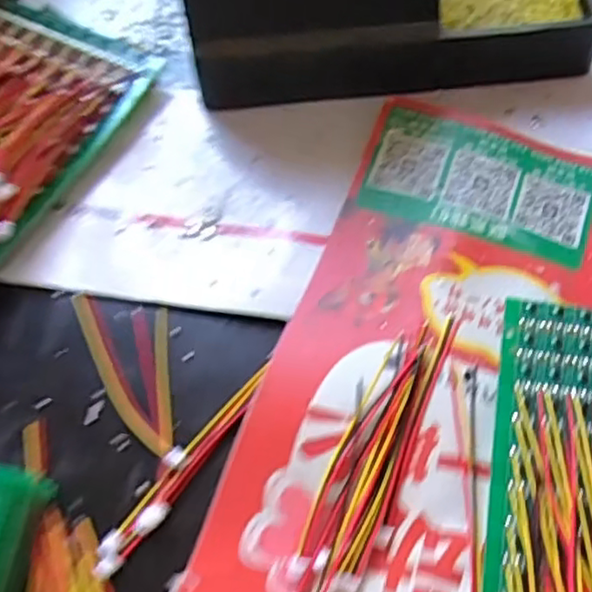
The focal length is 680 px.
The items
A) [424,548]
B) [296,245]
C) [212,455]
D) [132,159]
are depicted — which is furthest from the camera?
[132,159]

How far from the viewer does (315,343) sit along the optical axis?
214 millimetres

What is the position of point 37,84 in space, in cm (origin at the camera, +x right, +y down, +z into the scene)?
(-9.3, -7.8, 27.2)

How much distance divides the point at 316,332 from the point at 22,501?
0.310ft

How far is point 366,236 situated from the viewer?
0.233 meters

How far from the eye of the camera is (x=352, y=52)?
25.0 centimetres

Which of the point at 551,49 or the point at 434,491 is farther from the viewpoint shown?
the point at 551,49

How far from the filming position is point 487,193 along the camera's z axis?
23.3 centimetres

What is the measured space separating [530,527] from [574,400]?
4.0cm

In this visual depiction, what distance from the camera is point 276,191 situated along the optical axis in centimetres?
24.9

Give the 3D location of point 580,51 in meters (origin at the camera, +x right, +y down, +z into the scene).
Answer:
(0.109, -0.093, 0.251)

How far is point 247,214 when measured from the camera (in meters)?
0.247

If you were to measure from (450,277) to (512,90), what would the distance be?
0.092 metres

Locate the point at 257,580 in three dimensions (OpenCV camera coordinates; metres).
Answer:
(-0.010, 0.079, 0.188)

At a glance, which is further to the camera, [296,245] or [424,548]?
[296,245]

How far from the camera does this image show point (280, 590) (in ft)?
0.603

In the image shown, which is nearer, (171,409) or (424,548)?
(424,548)

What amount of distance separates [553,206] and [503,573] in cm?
12.6

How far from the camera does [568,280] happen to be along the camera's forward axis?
217 mm

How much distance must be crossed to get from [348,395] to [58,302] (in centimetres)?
10.4

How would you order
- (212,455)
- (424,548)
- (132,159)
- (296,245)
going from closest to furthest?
(424,548) → (212,455) → (296,245) → (132,159)

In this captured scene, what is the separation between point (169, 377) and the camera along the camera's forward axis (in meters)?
0.222
